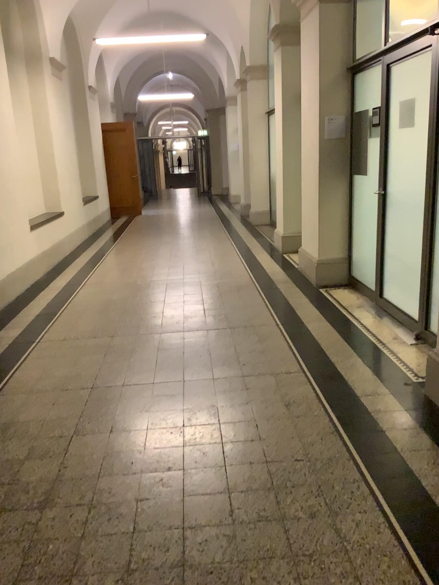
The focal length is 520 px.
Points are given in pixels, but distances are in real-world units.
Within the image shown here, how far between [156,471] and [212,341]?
1764mm

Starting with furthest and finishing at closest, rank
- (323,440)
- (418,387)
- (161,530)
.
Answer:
(418,387) > (323,440) > (161,530)

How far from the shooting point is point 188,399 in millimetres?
3167

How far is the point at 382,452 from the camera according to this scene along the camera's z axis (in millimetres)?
2506

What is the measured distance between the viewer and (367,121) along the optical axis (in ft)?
15.3

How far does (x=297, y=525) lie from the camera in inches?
80.7

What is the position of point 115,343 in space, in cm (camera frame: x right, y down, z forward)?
(-84, 42, 418)

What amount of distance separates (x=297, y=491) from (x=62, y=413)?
1503 millimetres

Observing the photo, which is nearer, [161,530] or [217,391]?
[161,530]

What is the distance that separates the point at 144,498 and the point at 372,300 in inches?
129

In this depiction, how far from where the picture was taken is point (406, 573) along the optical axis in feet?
5.86

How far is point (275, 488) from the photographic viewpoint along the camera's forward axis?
228cm

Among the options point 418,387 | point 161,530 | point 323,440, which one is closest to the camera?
point 161,530

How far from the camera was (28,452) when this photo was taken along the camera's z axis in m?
2.66

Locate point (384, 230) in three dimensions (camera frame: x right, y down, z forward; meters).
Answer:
(1.42, -0.54, 4.46)

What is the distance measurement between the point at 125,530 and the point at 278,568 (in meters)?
0.63

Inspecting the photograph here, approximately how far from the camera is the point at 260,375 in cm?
347

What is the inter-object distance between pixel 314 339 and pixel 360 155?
2.00 m

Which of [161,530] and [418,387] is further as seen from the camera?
[418,387]

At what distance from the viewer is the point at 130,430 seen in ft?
9.27

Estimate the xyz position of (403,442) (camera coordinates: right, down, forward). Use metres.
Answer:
(0.92, 0.75, 2.58)

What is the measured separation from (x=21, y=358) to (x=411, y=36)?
3.73 meters
